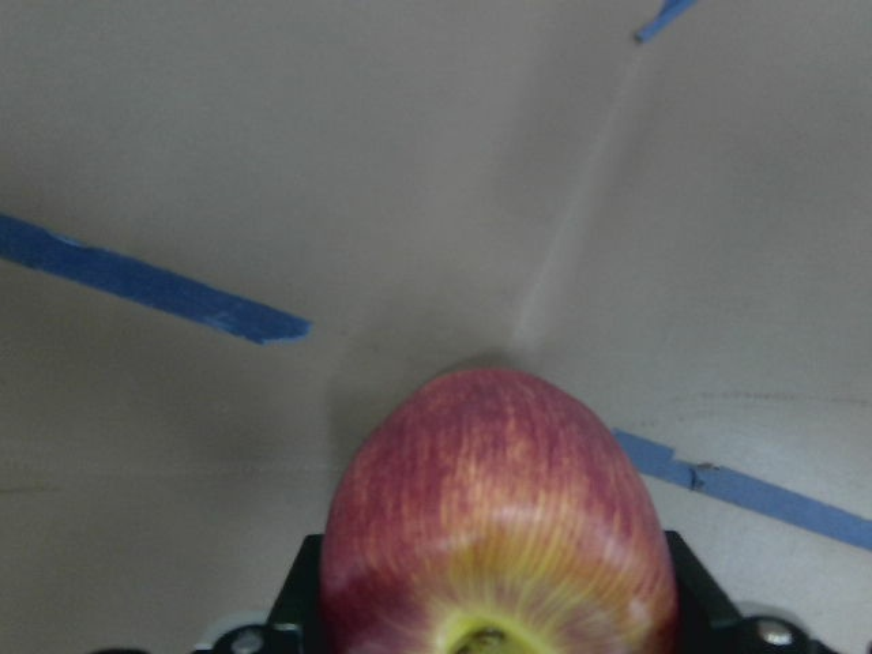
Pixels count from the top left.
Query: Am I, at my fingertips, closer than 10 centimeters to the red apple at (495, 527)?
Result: Yes
